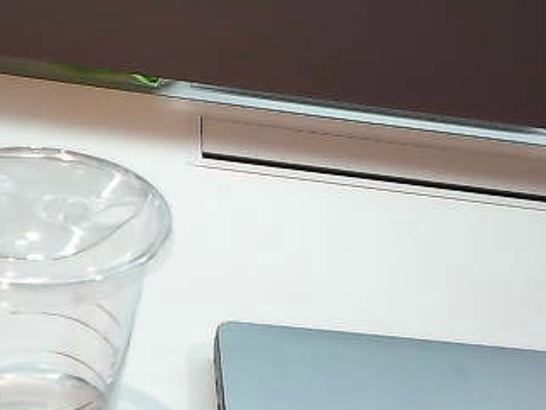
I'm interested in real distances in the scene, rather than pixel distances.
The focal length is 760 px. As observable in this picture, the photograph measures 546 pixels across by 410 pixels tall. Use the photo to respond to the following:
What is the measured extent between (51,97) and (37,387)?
0.493 m

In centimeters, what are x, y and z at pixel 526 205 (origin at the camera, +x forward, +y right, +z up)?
(69.2, 21.7, 0.1)

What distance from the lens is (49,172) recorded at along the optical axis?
0.881 ft

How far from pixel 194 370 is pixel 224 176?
0.242m

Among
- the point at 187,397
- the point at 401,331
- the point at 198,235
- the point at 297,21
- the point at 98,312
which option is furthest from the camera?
the point at 297,21

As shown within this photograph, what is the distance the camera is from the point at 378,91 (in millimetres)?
771

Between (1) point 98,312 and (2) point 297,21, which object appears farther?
(2) point 297,21

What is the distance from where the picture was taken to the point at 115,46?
72.6 cm

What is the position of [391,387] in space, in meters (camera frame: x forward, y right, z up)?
(0.409, 0.060, -0.093)

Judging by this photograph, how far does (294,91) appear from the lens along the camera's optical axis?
76.5 cm

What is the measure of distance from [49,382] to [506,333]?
13.26 inches

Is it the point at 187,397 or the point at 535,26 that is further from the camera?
the point at 535,26

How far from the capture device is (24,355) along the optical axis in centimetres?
24.8

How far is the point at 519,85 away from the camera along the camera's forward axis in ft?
2.551

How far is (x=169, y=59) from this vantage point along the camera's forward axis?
73.8 centimetres

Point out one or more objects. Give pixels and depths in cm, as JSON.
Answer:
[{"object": "coffee cup", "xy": [29, 343], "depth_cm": 24.6}]

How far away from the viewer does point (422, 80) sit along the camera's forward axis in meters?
0.768

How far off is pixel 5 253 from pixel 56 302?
2.2 centimetres
